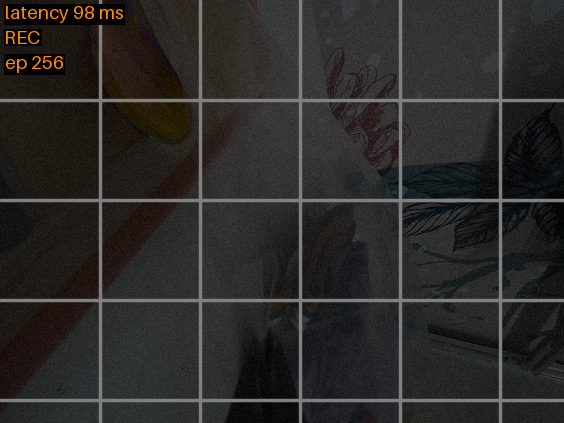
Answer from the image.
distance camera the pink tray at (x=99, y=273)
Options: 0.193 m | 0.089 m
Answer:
0.089 m
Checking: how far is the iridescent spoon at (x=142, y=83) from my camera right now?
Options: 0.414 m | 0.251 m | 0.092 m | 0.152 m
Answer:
0.092 m
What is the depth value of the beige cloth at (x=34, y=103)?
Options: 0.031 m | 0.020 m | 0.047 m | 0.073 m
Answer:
0.073 m
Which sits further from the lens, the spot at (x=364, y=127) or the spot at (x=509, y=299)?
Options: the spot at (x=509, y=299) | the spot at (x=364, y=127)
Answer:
the spot at (x=509, y=299)
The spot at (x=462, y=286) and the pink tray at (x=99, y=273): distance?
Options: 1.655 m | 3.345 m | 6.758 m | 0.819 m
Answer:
0.819 m
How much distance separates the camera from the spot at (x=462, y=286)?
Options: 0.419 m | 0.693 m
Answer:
0.693 m
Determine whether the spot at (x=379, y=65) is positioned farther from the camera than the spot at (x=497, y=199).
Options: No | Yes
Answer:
No
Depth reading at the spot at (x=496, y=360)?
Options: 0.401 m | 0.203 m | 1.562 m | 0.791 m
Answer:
0.791 m
